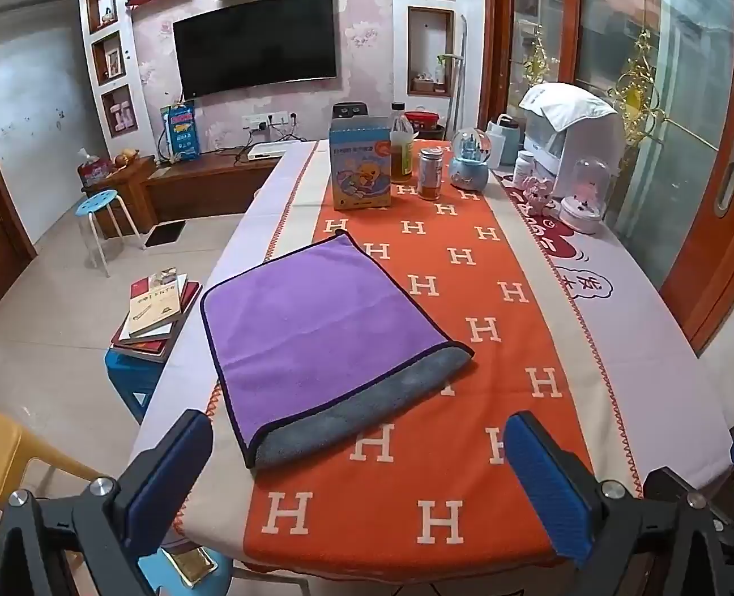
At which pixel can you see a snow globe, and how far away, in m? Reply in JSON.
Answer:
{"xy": [468, 161], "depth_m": 0.766}

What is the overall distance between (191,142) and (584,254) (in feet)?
8.424

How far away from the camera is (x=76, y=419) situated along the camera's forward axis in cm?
108.8

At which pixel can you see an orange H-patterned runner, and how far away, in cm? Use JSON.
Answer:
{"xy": [470, 300], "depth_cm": 52.0}

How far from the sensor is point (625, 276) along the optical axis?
581 mm

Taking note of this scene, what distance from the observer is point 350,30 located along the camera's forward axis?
5.840ft

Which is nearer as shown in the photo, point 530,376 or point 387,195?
point 530,376

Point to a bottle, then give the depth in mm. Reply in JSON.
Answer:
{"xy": [402, 144], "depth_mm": 764}

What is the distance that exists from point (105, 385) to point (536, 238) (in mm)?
1745

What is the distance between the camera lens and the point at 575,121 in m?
0.628

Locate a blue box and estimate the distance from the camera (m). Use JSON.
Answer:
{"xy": [361, 170], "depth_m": 0.672}

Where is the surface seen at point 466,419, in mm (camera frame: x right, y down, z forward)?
(116, 138, 371)

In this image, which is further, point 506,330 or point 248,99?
point 248,99

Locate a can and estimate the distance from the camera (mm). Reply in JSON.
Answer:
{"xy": [431, 174], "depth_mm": 727}

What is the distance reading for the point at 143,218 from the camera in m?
2.128

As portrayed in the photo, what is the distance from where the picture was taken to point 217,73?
1.873 meters

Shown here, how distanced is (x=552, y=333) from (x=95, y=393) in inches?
68.07

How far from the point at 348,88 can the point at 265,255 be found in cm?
197.8

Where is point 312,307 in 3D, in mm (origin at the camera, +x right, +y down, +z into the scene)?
(-78, 14, 501)

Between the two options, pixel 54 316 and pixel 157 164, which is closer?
pixel 54 316

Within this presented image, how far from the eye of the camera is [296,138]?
2285mm

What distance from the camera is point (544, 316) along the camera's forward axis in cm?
49.4

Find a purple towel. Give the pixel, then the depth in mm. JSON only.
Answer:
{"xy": [311, 328], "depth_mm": 471}
